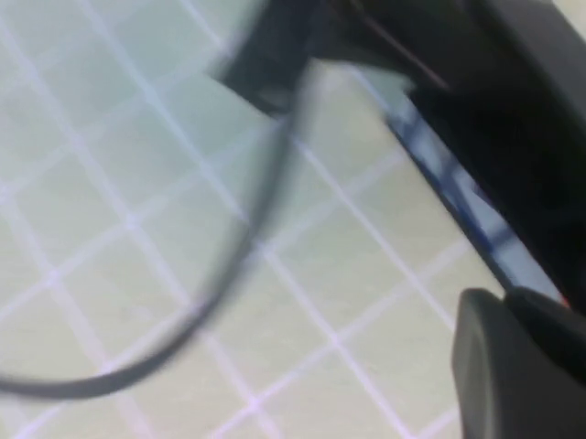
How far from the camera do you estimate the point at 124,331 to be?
23.0cm

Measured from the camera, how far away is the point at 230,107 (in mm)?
254

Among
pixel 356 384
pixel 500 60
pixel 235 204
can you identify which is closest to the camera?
pixel 500 60

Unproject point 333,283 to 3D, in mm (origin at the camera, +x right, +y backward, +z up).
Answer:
(17, -227, -21)

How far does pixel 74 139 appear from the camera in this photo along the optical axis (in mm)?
258

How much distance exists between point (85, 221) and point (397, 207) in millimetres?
136

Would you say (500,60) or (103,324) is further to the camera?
(103,324)

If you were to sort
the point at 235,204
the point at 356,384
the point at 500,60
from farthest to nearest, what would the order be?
the point at 235,204
the point at 356,384
the point at 500,60

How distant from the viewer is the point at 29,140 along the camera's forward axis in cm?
26.1

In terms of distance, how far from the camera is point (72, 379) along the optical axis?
227 millimetres

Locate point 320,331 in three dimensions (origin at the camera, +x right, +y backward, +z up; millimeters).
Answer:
(12, -222, -40)

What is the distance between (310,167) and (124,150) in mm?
86

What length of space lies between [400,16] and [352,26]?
0.58 inches

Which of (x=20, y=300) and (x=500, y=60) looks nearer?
(x=500, y=60)

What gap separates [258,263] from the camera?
23.2cm

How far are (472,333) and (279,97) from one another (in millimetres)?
95

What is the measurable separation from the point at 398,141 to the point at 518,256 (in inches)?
2.78

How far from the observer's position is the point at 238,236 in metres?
0.236

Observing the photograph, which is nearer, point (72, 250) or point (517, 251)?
point (517, 251)

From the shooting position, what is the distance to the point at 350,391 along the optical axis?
0.705 feet

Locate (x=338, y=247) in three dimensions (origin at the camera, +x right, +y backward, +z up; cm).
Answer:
(2.0, -23.1, -0.7)

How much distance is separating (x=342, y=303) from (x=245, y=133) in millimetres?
88

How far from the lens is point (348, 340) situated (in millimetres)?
220
